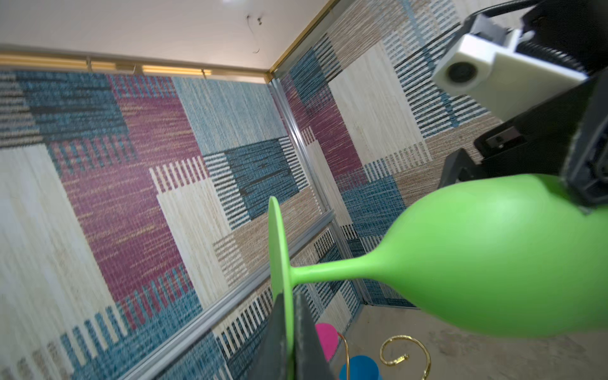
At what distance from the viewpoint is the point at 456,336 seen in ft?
1.93

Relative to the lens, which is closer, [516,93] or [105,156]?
[516,93]

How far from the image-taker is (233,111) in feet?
2.33

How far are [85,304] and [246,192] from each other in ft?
1.33

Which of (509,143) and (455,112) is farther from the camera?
(455,112)

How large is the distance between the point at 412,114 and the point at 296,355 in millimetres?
704

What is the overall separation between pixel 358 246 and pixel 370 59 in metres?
0.64

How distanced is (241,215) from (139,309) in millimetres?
300

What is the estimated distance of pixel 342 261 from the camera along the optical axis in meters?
0.11

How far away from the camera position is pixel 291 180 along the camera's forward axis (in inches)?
32.38

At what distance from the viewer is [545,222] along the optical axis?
0.10 metres

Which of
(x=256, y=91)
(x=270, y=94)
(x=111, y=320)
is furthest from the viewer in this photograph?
(x=270, y=94)

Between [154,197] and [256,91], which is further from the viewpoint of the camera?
[256,91]

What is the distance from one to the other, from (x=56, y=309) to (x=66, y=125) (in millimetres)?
310

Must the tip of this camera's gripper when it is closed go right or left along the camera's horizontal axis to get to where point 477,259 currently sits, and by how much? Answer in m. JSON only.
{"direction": "right", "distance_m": 0.083}

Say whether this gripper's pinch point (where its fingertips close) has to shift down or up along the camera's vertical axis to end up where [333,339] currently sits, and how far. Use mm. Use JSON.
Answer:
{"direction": "down", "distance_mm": 150}

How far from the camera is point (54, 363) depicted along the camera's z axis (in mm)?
339

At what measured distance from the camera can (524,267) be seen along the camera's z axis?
9.0 cm

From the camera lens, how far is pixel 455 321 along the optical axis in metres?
0.10

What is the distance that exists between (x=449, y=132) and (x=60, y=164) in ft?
2.91

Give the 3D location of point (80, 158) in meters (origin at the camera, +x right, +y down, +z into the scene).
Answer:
(-0.411, -0.045, 0.414)

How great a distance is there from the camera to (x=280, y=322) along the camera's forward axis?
0.241ft

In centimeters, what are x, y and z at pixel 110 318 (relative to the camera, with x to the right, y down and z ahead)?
(-33.6, 23.4, 39.5)

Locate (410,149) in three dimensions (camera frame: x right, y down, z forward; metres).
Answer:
(0.365, -0.099, 0.653)

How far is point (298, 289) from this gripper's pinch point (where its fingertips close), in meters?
0.69

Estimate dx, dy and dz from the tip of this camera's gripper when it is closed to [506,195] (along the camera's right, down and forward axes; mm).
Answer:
(107, -45, 11)

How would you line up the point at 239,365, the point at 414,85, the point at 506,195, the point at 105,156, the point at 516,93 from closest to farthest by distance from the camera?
1. the point at 506,195
2. the point at 516,93
3. the point at 105,156
4. the point at 239,365
5. the point at 414,85
